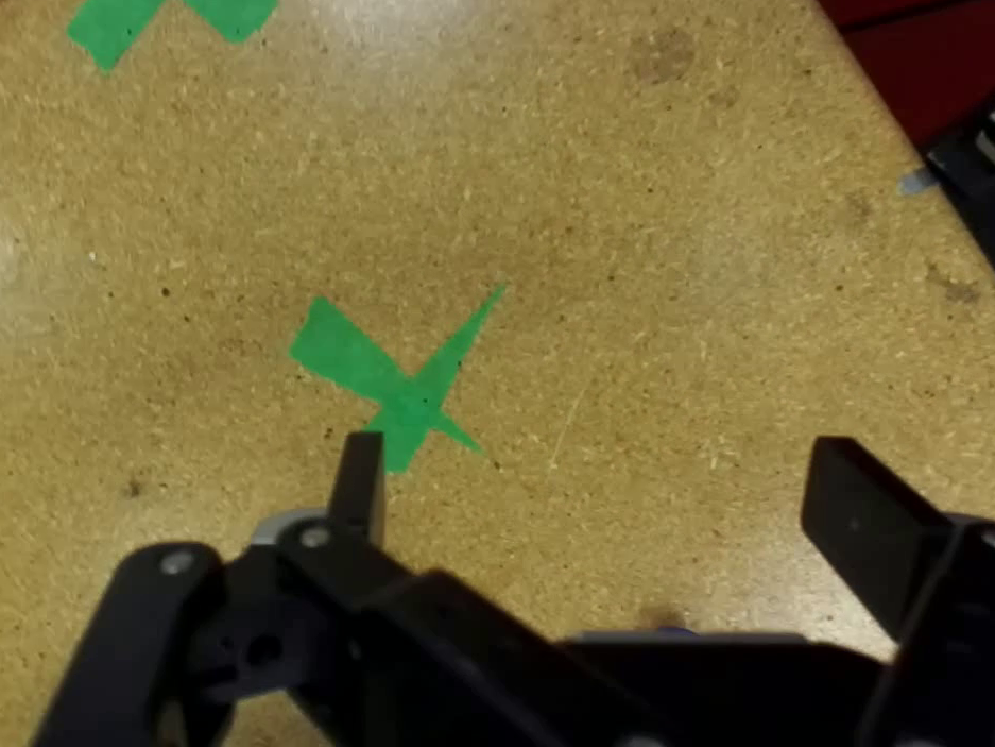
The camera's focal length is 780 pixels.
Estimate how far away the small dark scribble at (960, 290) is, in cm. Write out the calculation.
Real size ~ 1.8 cm
Opposite edges: (927, 275), (979, 299)
Apparent size = sqrt((979 - 927)**2 + (299 - 275)**2) = 57 px
Depth = focal length * real size / apparent size = 780 * 1.8 / 57 = 24.6 cm
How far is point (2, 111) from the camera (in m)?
0.272
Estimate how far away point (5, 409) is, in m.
0.277
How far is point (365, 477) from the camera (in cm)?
13.5
